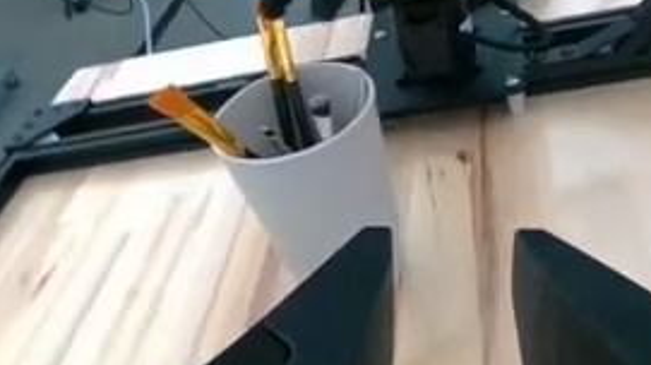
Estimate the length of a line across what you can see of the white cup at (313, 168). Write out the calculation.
Real size ≈ 7.3 cm
Endpoints: (242, 191), (384, 146)
Size in the image = sqrt((384 - 242)^2 + (191 - 146)^2) = 149 px
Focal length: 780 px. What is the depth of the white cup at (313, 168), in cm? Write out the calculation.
Distance = focal length * real size / size in the image = 780 * 7.3 / 149 = 38.2 cm
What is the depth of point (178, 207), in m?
0.561
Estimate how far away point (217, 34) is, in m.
2.857
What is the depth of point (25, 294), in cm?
52.3
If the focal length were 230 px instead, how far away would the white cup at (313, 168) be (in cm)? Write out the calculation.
Distance = focal length * real size / size in the image = 230 * 7.3 / 149 = 11.3 cm
